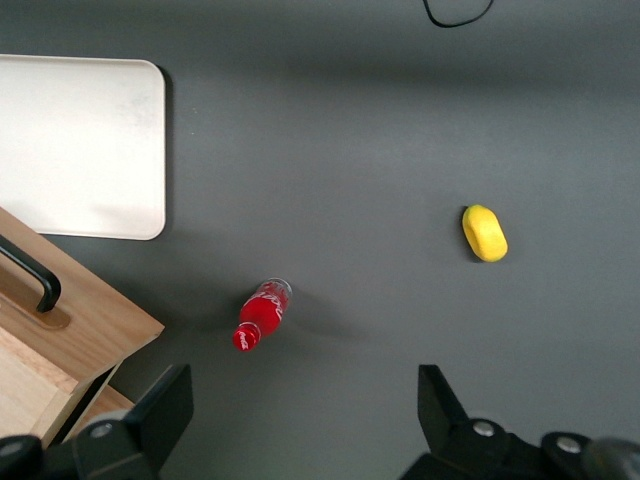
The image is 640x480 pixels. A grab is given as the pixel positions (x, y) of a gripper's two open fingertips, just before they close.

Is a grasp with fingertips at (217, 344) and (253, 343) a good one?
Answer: No

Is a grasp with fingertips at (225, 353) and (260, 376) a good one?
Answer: No

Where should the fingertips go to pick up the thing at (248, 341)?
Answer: [[232, 319], [268, 341]]

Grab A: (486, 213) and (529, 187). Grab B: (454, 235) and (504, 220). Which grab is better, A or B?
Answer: B

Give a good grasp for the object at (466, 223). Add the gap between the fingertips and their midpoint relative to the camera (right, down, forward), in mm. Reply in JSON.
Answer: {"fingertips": [[457, 242], [504, 222]], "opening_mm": 72, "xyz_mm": [228, -12, 564]}

